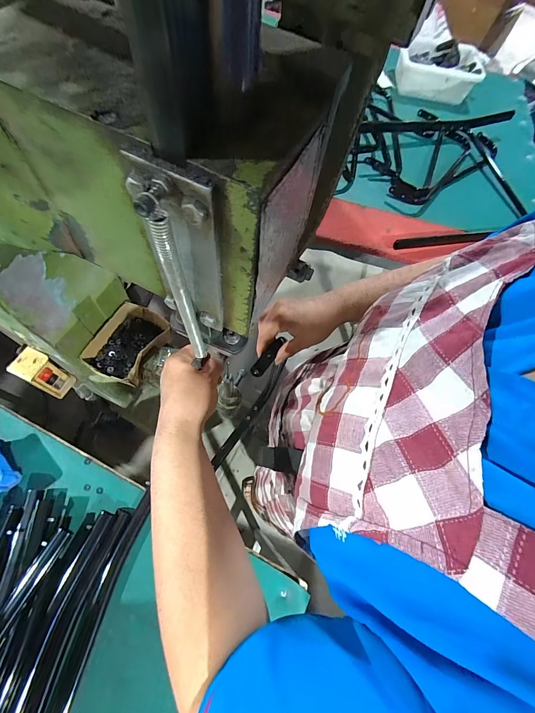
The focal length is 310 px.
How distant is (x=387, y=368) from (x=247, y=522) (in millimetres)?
1217

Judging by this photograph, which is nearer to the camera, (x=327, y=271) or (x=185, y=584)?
(x=185, y=584)

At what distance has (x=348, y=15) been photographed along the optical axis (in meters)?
0.167

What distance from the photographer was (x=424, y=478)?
0.548 feet

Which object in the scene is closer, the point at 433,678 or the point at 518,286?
the point at 433,678

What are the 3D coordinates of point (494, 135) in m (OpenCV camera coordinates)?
(0.668, -0.649, 0.903)

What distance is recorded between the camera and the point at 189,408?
31.0 centimetres

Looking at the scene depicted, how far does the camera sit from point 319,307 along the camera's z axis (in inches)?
16.18

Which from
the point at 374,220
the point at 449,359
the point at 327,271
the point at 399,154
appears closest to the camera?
the point at 449,359

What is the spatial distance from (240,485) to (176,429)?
3.751 ft

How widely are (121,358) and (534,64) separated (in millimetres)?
2788

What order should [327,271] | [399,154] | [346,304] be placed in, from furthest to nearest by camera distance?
[327,271], [399,154], [346,304]

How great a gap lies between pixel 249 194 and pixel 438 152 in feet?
3.388

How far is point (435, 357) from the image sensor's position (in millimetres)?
192

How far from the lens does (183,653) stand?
21.5 cm

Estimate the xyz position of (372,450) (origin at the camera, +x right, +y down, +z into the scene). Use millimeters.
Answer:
(67, 60, 197)

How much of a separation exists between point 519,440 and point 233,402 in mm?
415

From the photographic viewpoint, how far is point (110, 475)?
531 millimetres

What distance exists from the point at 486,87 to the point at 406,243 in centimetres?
81.9

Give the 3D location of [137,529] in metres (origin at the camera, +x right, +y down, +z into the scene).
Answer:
(-0.210, 0.281, 0.498)

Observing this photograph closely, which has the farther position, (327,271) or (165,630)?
(327,271)

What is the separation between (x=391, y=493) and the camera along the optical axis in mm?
176

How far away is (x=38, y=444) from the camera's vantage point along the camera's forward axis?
1.780 ft
